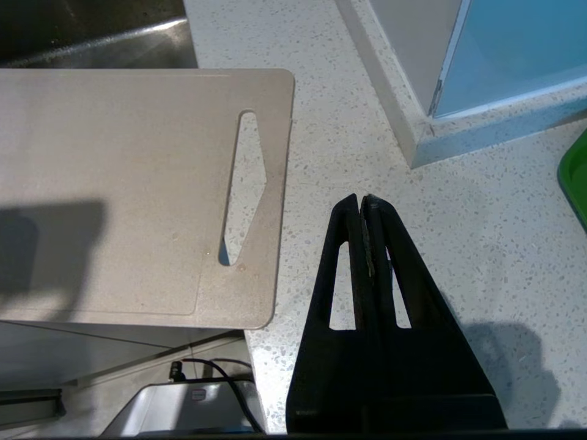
What is the distance between the spot at pixel (32, 139) and the cutting board @ (86, 183), measured point to point?
Answer:
8.5cm
which one is more distant the spot at pixel (579, 294) or the cutting board @ (86, 183)
Answer:
the cutting board @ (86, 183)
Given the spot at pixel (103, 414) and the spot at pixel (299, 292), return the one farther from the camera.
Answer:
the spot at pixel (103, 414)
